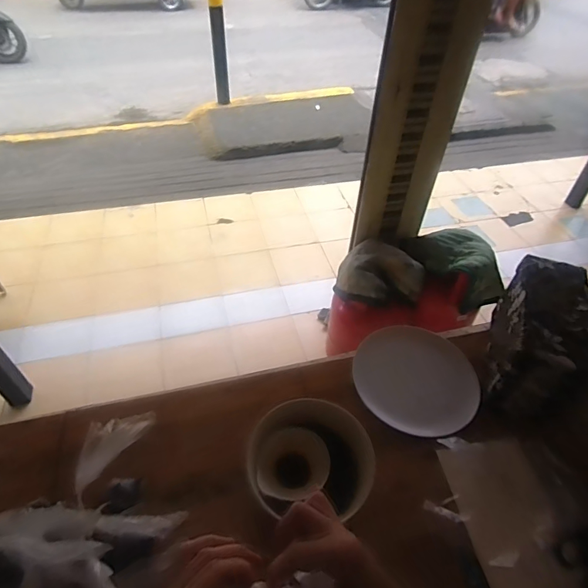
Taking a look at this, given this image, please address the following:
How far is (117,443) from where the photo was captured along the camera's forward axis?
0.60 m

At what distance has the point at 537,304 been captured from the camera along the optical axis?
660 millimetres

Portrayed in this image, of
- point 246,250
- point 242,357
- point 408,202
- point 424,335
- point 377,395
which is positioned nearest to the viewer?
point 377,395

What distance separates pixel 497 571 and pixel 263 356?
1.28 meters

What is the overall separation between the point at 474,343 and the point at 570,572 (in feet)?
1.25

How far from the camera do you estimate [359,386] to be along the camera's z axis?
727 millimetres

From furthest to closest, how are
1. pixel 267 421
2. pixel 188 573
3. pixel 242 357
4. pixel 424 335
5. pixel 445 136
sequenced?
pixel 242 357, pixel 445 136, pixel 424 335, pixel 267 421, pixel 188 573

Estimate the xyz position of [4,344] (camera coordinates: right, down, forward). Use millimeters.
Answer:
(-1071, 188, 1514)

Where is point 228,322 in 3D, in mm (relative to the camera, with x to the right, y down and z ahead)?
(-302, 131, 1895)

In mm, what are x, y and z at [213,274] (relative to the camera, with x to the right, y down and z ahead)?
(-426, -105, 2176)

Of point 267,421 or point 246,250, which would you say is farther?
point 246,250

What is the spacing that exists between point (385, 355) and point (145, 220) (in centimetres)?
200.9

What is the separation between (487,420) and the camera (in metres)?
0.68

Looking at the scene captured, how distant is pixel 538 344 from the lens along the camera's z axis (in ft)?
2.00

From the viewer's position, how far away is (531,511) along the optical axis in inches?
23.44

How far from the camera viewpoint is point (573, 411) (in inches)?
25.38

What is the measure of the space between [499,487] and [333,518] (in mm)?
383

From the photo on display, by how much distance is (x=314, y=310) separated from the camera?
75.60 inches

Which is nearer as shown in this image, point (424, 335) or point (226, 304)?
point (424, 335)

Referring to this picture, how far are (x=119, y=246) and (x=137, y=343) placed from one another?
75.9 cm

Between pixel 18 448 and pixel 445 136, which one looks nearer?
pixel 18 448

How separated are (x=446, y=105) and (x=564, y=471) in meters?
1.00

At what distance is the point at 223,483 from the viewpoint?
652 millimetres
